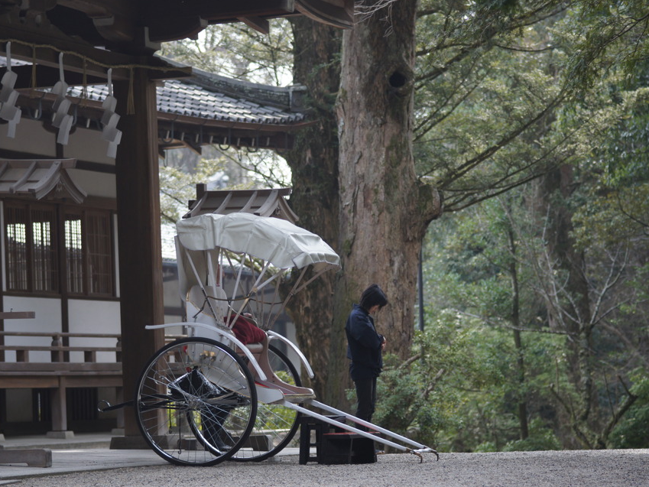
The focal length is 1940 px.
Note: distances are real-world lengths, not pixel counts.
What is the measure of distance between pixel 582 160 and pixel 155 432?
1869 centimetres

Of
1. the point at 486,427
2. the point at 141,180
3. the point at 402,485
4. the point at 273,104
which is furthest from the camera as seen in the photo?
the point at 486,427

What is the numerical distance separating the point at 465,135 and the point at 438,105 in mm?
1592

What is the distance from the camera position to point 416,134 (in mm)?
32184

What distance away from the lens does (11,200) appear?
24.6 metres

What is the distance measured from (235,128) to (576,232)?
1251 centimetres

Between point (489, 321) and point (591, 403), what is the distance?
4.33 metres

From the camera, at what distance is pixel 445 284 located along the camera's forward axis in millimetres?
46415

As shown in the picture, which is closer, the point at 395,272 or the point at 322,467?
the point at 322,467

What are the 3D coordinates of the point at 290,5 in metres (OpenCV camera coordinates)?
(-0.33, -2.26, 18.39)

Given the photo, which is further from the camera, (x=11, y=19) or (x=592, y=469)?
(x=11, y=19)

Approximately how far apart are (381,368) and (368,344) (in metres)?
0.53

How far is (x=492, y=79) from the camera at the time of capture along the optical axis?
32.0 m

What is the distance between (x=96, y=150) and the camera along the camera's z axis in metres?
27.1

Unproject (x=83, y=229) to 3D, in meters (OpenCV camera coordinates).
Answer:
(-3.30, -0.19, 26.52)

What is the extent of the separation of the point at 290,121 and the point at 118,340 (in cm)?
442

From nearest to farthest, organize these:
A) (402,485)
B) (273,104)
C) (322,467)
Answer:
(402,485) → (322,467) → (273,104)

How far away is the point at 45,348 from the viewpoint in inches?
927

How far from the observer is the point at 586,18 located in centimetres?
1867

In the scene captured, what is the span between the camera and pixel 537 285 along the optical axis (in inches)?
1734

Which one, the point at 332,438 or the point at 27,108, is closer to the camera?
the point at 332,438

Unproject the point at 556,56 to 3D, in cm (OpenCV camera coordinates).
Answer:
(458, -369, 3839)

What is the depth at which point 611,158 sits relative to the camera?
108 feet
